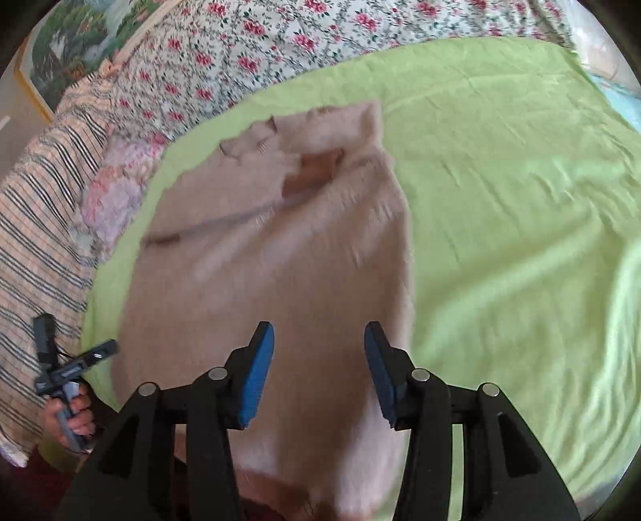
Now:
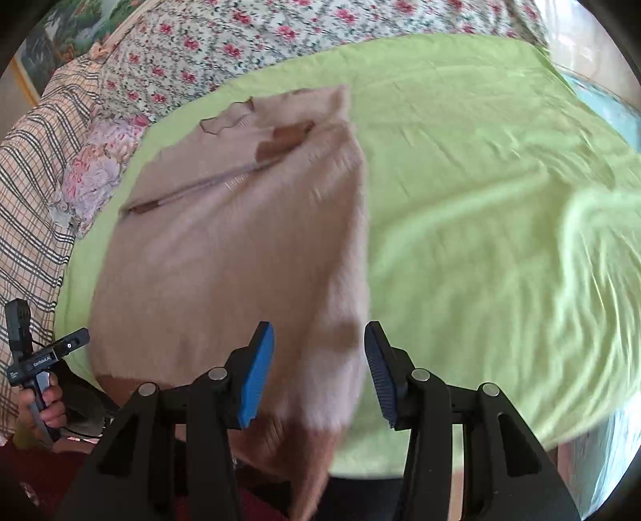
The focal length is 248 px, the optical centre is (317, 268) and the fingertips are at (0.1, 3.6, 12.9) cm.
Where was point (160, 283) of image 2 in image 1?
[185, 329]
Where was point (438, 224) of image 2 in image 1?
[491, 301]
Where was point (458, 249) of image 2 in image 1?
[509, 333]
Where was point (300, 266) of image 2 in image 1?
[338, 338]
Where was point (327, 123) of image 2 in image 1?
[360, 154]
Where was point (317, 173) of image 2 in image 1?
[353, 222]
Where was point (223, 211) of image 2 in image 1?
[249, 256]
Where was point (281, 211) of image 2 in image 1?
[314, 265]
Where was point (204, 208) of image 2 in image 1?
[229, 249]
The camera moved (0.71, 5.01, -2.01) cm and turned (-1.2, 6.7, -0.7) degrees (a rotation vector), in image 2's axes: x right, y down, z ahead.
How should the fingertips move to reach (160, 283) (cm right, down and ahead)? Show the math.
Same point in image 1: (185, 329)
Lens distortion: too large to triangulate
Depth ≈ 25.4 cm
Right of the camera ≈ -19.0 cm
Down from the camera ≈ 1.8 cm
From the fingertips = (right, down, depth) − fingertips = (-19.0, 1.8, 25.4) − (0.1, 3.6, 12.9) = (-19.1, -1.8, 12.5) cm
If I closed now, would that point be between the fingertips? no
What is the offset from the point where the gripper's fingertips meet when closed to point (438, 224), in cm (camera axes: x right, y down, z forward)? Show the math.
Same point in image 1: (491, 301)
Lens distortion: too large to triangulate
Depth ≈ 16.1 cm
Right of the camera ≈ 8.7 cm
Down from the camera ≈ -3.2 cm
From the fingertips = (right, down, depth) − fingertips = (8.7, -3.2, 16.1) − (0.1, 3.6, 12.9) = (8.6, -6.8, 3.2) cm
If I closed now, would that point be between the fingertips? no
